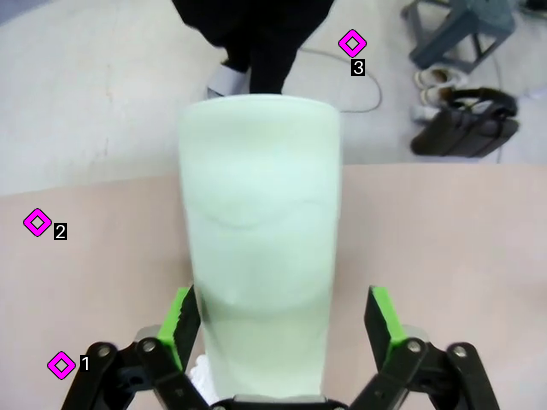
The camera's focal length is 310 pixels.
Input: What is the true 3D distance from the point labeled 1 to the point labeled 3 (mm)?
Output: 1292 millimetres
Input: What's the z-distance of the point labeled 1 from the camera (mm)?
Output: 213 millimetres
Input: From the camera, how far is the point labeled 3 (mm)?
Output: 1071 millimetres
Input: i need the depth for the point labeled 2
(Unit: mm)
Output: 218 millimetres
